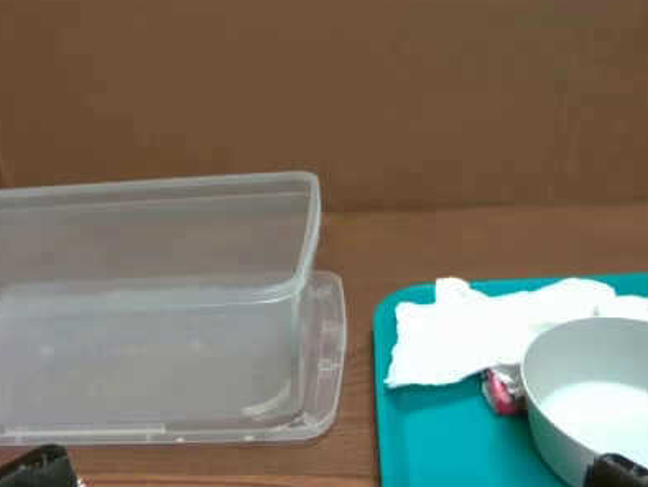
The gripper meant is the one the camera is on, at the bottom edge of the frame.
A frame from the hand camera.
Euclidean distance to the tray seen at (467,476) from fingertips ... 22 cm
